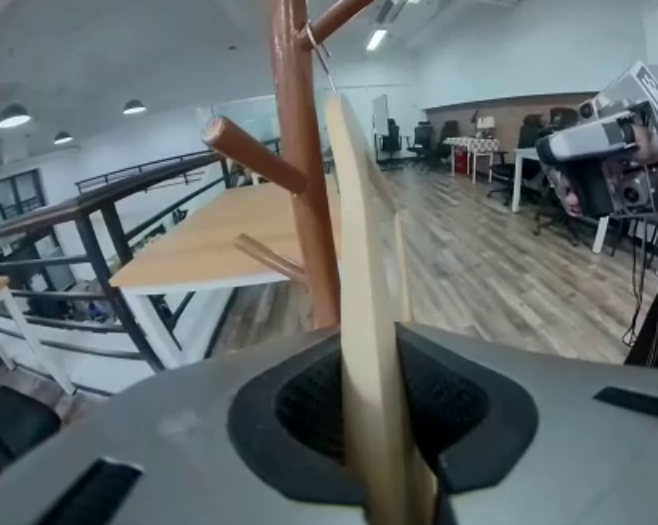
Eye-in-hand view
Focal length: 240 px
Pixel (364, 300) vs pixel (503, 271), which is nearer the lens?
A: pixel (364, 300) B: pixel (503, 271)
A
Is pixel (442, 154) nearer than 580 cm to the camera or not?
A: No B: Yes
B
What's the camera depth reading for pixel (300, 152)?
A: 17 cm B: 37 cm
A
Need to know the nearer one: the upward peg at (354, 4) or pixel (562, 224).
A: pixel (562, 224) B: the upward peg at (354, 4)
B
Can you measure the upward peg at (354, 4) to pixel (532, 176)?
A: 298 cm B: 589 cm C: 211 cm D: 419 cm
A
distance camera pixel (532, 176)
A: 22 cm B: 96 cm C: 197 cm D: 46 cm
C
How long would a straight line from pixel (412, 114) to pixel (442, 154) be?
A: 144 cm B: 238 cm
A
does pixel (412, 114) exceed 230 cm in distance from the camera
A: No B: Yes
B
